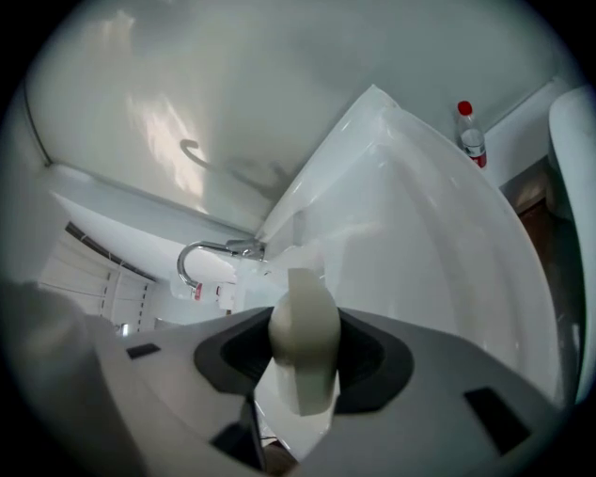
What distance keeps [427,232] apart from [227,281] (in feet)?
5.599

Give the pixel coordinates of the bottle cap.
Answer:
[463, 109]

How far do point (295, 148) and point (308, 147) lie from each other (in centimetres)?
3.5

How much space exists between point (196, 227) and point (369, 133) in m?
0.784

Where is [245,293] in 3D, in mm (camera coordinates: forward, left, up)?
(669, 262, -273)

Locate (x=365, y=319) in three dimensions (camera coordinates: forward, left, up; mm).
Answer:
(79, -43, -52)

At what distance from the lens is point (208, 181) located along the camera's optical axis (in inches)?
17.58

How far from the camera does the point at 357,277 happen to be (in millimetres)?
168

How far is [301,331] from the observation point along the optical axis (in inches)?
2.96

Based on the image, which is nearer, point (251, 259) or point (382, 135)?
point (382, 135)

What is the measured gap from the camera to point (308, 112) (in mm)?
262

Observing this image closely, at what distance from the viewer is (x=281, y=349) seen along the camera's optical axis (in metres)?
0.077

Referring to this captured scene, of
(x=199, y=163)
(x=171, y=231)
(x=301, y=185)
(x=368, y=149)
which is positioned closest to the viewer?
(x=368, y=149)

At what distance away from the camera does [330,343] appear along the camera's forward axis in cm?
7.5

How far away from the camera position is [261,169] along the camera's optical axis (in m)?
0.409

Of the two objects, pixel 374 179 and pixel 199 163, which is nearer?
pixel 374 179

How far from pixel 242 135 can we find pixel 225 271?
3.080ft

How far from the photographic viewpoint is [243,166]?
40.0cm
